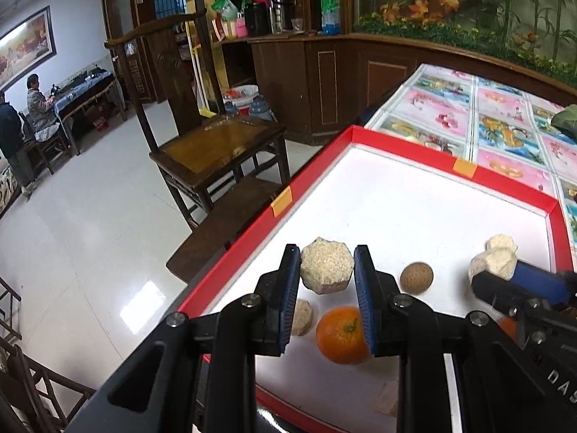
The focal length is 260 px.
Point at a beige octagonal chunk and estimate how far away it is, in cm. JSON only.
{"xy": [327, 266], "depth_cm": 11.7}
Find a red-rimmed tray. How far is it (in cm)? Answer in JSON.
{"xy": [413, 148], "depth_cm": 24.6}
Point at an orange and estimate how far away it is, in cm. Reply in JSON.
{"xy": [342, 335], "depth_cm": 10.9}
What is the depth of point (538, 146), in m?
0.313
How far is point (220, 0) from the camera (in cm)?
122.5
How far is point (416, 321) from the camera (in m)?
0.067
